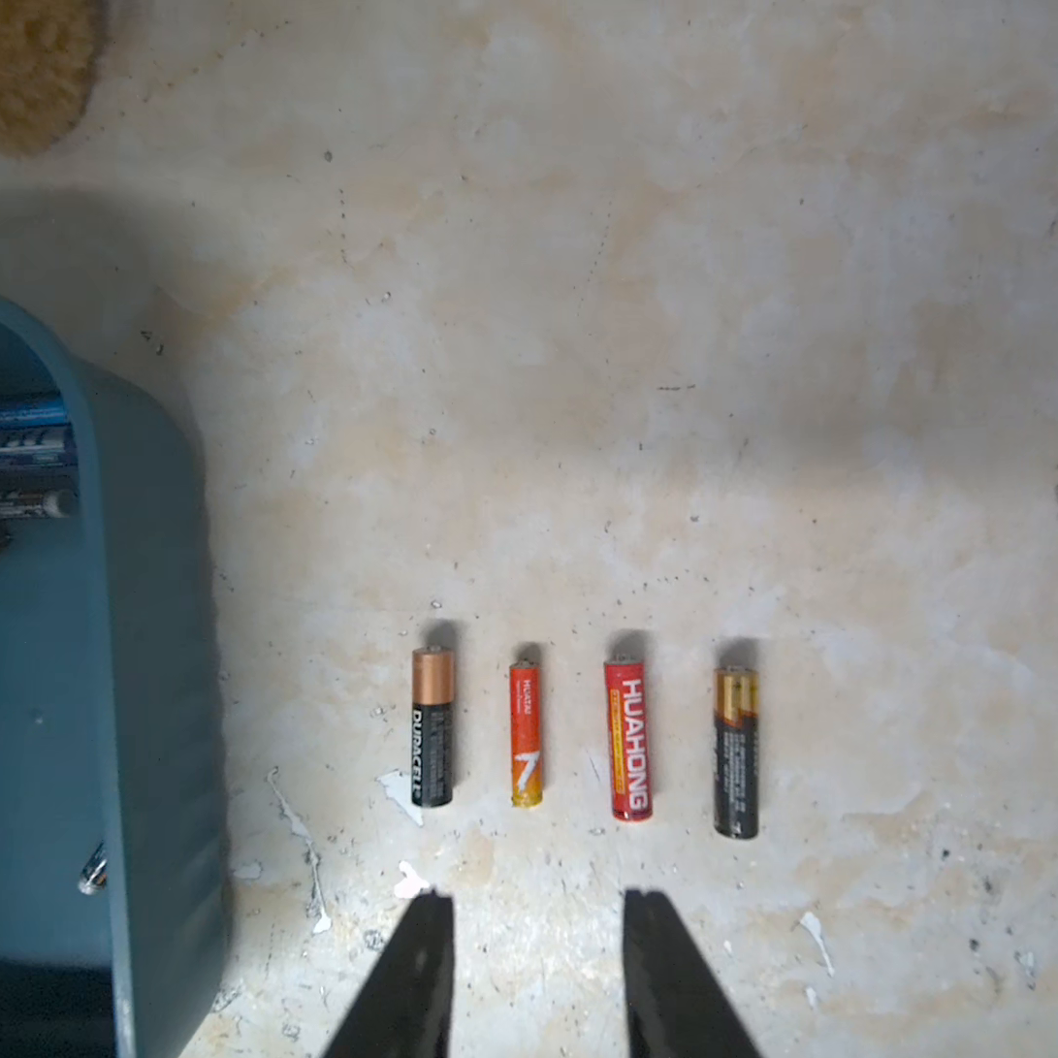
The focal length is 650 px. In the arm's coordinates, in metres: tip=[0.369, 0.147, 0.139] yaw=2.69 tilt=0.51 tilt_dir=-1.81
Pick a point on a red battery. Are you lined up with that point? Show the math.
Red battery: pixel (622, 671)
Going straight down, the gripper lands at: (564, 736)
Offset right in the image ≈ 0.018 m
Offset up in the image ≈ 0.022 m
Image right, in the arm's axes = (cos(yaw), sin(yaw)) = (cos(2.69), sin(2.69)) = (-0.900, 0.436)
Image up, in the arm's axes = (-sin(yaw), cos(yaw)) = (-0.436, -0.900)
Move = offset right × image right + offset up × image up = 0.018 × (-0.900, 0.436) + 0.022 × (-0.436, -0.900) = (-0.026, -0.012) m
Target = tip + move = (0.369, 0.147) + (-0.026, -0.012) = (0.343, 0.135) m
Distance to move = √((-0.026)² + (-0.012)²) = 0.029 m
Lined up (within 0.02 m)? 0.029 ≥ 0.02, so no
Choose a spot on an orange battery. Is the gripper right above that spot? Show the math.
Orange battery: pixel (525, 675)
Going straight down, the gripper lands at: (564, 736)
Offset right in the image ≈ -0.013 m
Offset up in the image ≈ 0.020 m
Image right, in the arm's axes = (cos(yaw), sin(yaw)) = (cos(2.69), sin(2.69)) = (-0.900, 0.436)
Image up, in the arm's axes = (-sin(yaw), cos(yaw)) = (-0.436, -0.900)
Move = offset right × image right + offset up × image up = -0.013 × (-0.900, 0.436) + 0.020 × (-0.436, -0.900) = (0.003, -0.024) m
Target = tip + move = (0.369, 0.147) + (0.003, -0.024) = (0.372, 0.123) m
Distance to move = √(0.003² + (-0.024)²) = 0.024 m
Lined up (within 0.02 m)? 0.024 ≥ 0.02, so no
